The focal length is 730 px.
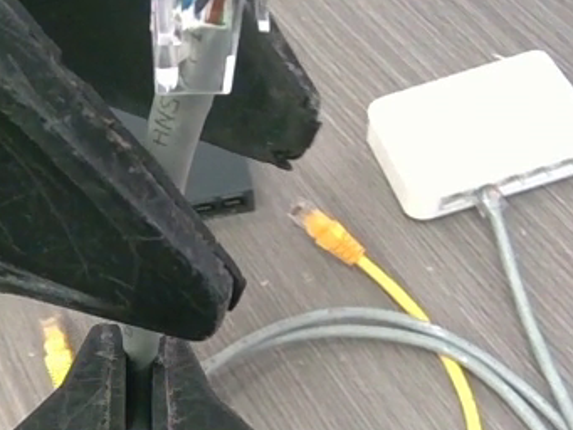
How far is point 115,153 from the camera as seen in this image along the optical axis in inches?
3.29

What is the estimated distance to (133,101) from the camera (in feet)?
0.42

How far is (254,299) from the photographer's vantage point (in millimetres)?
385

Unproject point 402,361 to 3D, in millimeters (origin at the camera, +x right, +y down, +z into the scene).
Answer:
(56, 73, 370)

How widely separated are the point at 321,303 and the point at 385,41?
0.18 m

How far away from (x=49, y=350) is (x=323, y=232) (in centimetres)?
15.5

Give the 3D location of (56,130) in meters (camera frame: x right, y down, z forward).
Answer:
(-0.025, -0.010, 0.078)

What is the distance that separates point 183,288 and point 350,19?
408 mm

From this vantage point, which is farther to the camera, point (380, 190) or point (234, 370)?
point (380, 190)

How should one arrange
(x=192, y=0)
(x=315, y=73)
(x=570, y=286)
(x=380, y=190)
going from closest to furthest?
(x=192, y=0) → (x=570, y=286) → (x=380, y=190) → (x=315, y=73)

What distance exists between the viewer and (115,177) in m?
0.08

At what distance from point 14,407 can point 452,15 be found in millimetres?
347

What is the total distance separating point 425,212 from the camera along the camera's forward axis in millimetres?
395

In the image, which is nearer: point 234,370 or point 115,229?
point 115,229

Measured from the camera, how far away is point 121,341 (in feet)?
0.41

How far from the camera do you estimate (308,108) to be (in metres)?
0.12

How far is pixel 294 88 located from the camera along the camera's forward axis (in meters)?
0.12

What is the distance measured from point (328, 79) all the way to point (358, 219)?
0.10m

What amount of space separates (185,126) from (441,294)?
0.32 m

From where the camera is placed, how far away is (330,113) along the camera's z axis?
442 millimetres

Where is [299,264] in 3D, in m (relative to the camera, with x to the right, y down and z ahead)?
(0.006, 0.027, 0.396)

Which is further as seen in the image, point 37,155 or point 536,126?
point 536,126

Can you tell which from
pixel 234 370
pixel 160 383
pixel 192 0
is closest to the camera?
pixel 192 0
